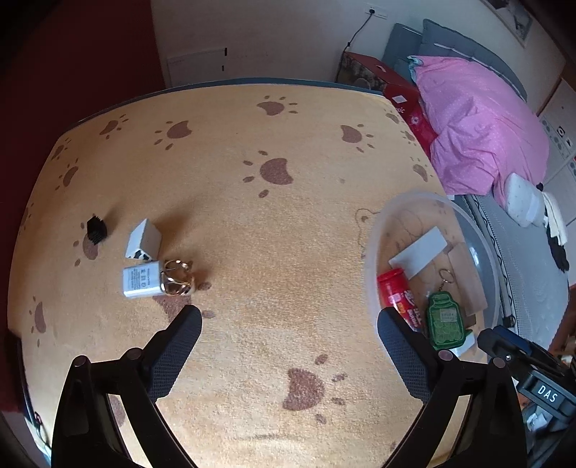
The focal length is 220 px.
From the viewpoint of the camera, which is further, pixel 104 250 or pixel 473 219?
pixel 473 219

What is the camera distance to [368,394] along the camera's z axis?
17.4 cm

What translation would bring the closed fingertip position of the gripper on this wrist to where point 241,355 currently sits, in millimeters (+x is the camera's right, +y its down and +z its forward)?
(-42, 64, 47)

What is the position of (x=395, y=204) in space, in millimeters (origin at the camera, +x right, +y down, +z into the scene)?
(116, -43, 218)

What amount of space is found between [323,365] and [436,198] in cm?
23.8

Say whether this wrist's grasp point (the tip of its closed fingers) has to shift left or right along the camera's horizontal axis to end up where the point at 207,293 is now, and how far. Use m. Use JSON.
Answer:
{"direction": "left", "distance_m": 0.075}

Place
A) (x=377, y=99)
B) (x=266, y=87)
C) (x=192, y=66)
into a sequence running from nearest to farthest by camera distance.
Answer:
(x=266, y=87)
(x=377, y=99)
(x=192, y=66)

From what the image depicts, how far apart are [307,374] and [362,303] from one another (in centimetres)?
8.8

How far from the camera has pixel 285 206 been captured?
0.238 m

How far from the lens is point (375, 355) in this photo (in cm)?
19.0

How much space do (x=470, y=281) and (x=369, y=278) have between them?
0.149 metres

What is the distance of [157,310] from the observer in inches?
7.12

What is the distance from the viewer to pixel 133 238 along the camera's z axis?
185 mm

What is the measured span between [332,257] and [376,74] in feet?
4.018

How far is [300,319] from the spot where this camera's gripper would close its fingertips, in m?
0.075

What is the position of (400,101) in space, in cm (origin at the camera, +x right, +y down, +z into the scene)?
(64.7, -82.3, 96.3)

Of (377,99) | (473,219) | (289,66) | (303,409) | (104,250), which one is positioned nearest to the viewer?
(303,409)

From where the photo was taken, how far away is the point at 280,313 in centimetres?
19.6

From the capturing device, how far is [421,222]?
256mm

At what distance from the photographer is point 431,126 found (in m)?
0.960

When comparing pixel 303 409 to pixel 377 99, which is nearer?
pixel 303 409

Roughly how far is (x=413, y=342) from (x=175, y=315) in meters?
0.193

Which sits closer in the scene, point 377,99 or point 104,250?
point 104,250

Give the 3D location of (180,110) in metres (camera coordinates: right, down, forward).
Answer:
(-0.177, -0.221, 0.285)

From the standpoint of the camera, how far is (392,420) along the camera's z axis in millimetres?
161

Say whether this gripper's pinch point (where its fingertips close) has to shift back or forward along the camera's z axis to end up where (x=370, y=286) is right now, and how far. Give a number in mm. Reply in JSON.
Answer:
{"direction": "forward", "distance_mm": 51}

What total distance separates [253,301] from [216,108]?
11.65 inches
